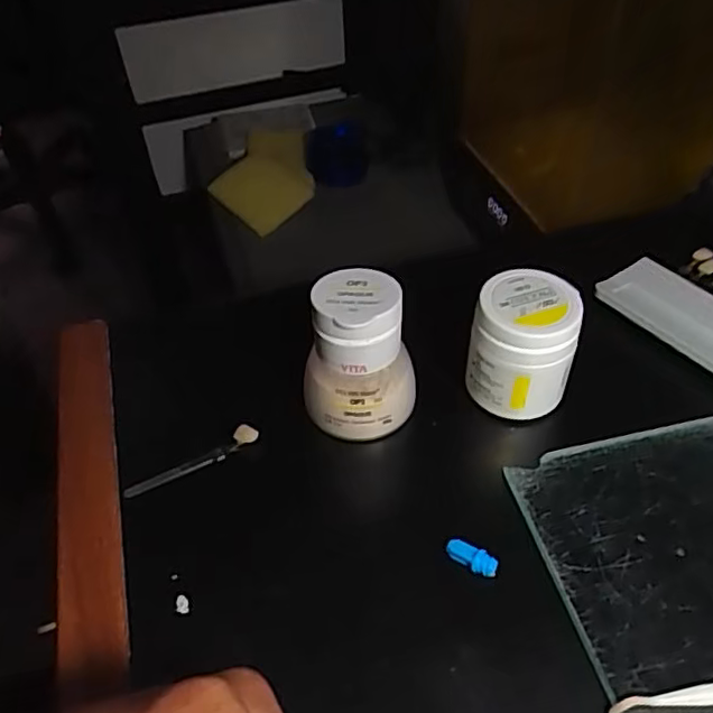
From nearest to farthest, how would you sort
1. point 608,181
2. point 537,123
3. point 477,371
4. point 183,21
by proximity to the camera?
point 477,371
point 537,123
point 608,181
point 183,21

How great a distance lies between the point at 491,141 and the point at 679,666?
21.90 inches

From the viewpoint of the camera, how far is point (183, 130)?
981mm

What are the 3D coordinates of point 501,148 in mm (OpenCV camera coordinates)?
(139, -199, 656)

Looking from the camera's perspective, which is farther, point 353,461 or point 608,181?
point 608,181

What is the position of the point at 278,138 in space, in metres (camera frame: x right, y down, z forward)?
(-0.094, -0.264, 0.830)

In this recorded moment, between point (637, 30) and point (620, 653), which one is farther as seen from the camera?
point (637, 30)

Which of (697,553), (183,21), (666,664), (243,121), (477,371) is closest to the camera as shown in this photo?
(666,664)

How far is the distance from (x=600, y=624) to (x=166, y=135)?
92.6cm

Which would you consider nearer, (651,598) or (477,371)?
(651,598)

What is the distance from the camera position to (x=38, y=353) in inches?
41.99

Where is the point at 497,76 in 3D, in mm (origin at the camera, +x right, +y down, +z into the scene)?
(182, -362, 888)

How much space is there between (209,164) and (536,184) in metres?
0.574

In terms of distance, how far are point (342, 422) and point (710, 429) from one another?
15.8 cm

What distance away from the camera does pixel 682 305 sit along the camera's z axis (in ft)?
1.127

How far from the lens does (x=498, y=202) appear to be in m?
0.659

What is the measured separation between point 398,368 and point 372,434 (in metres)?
0.031

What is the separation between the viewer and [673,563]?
25.4 centimetres

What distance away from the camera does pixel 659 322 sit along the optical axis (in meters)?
0.333

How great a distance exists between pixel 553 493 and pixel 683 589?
5.6cm

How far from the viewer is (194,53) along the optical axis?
34.70 inches

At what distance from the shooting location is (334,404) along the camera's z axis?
0.947 ft

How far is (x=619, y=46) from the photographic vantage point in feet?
1.574
